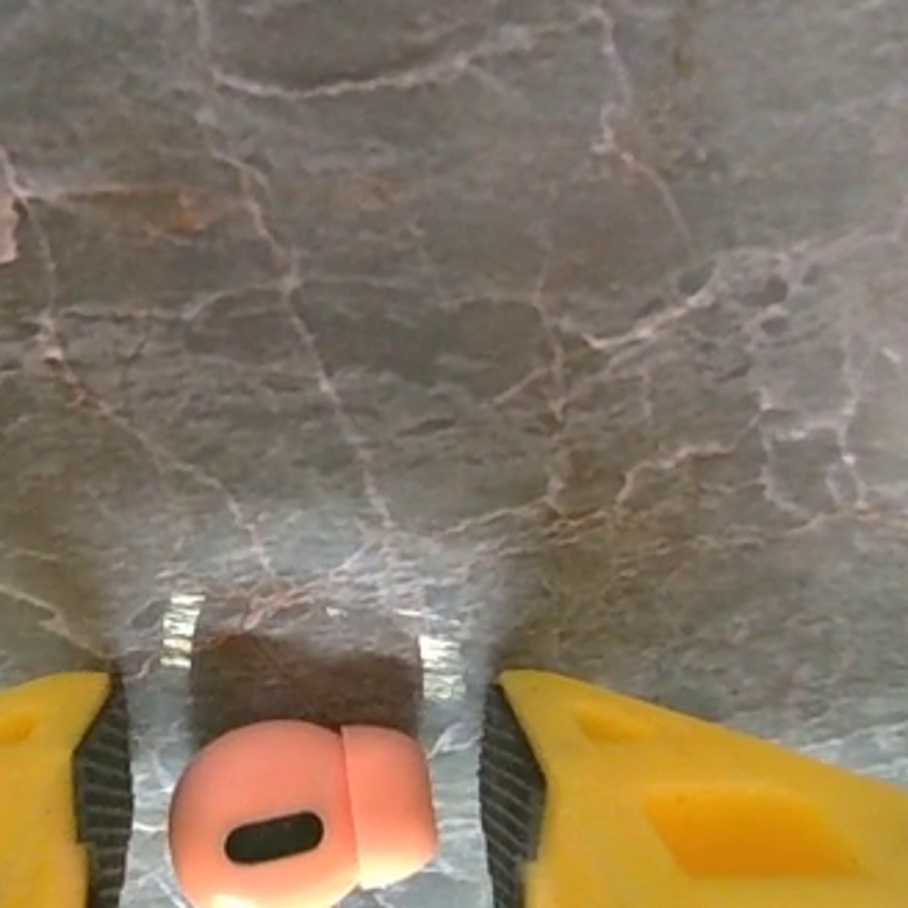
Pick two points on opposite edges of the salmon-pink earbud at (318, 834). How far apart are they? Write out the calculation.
Actual span ≈ 1.9 cm
Endpoints: (198, 754), (391, 883)
Span in pixels = √((391 − 198)² + (883 − 754)²) = 232 px
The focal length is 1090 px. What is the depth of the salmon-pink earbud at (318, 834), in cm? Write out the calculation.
Distance from the camera = focal length × actual span ÷ span in pixels = 1090 × 1.9 ÷ 232 = 8.9 cm
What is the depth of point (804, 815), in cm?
6.7
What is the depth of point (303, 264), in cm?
7.0
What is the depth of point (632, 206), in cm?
6.8
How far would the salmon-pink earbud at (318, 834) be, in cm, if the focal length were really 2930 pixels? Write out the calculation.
Distance from the camera = focal length × actual span ÷ span in pixels = 2930 × 1.9 ÷ 232 = 24.0 cm
